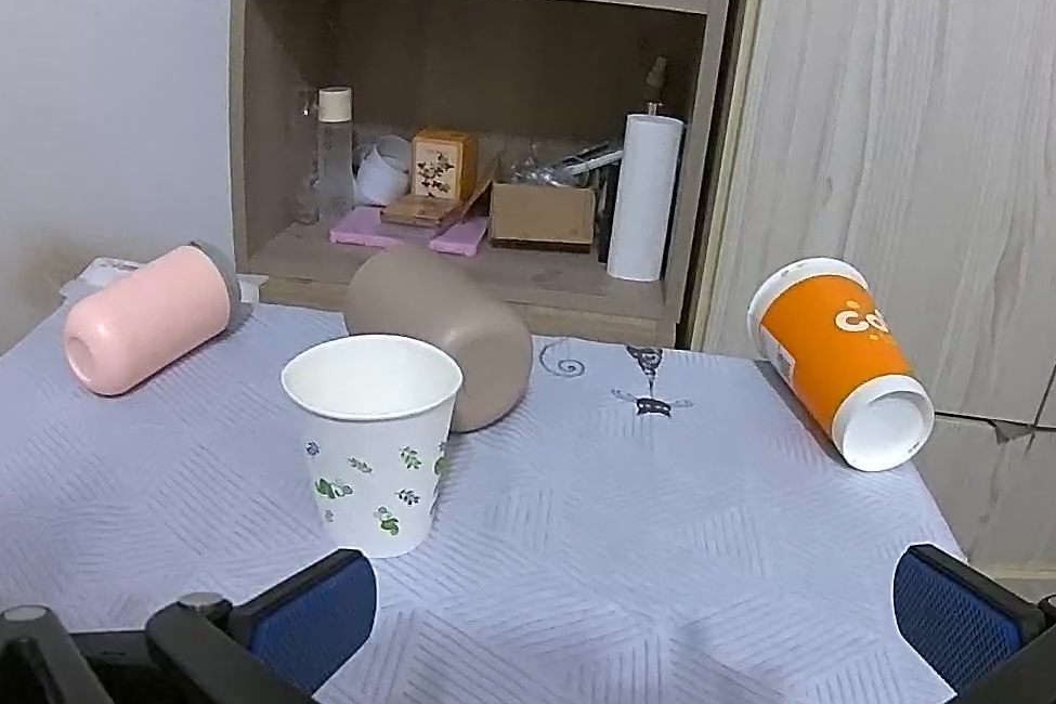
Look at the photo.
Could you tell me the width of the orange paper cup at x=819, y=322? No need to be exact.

67 millimeters

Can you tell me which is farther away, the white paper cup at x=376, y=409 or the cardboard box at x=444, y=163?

the cardboard box

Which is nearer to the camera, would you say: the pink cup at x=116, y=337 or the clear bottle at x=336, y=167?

the pink cup

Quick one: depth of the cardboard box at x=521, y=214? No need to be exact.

873 millimeters

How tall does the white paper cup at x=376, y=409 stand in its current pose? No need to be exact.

75 millimeters

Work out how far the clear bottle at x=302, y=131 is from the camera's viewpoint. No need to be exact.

865 millimeters

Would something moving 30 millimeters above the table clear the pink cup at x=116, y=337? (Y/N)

N

